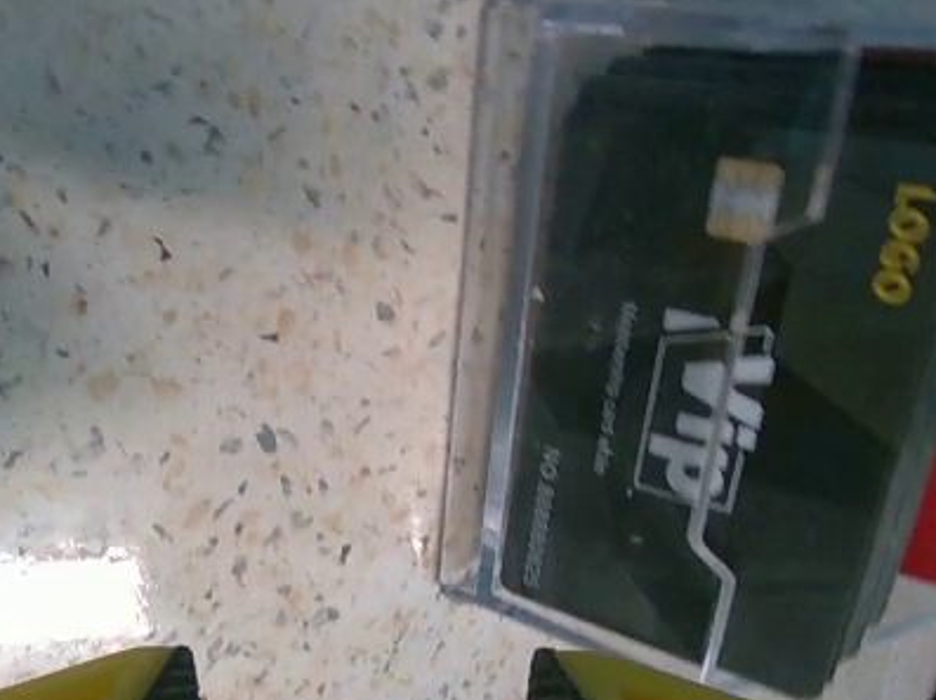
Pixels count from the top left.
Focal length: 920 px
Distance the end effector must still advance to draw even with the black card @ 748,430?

I'd say 0.048 metres.

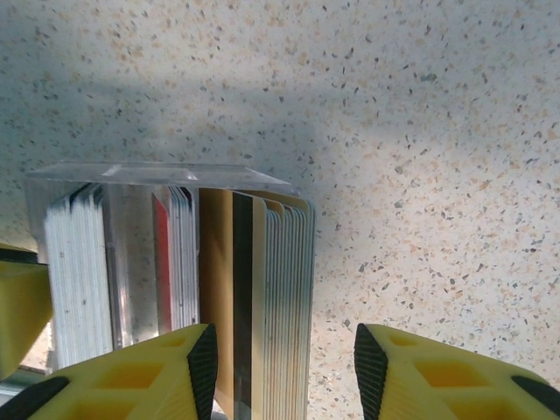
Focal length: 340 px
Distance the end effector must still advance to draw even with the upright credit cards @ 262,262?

I'd say 0.013 metres.

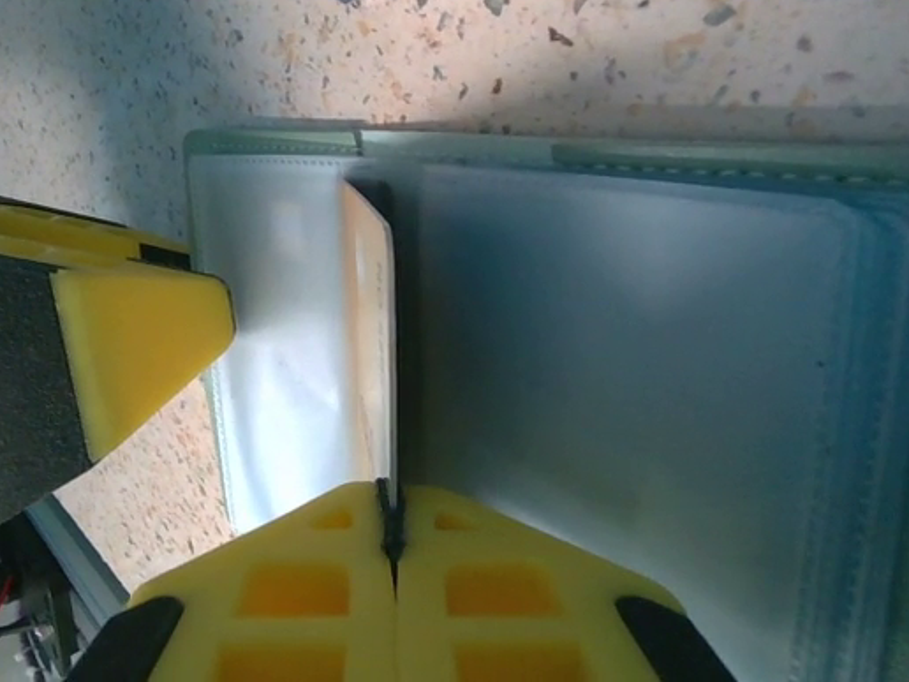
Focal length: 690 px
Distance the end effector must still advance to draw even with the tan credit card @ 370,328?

I'd say 0.029 metres.

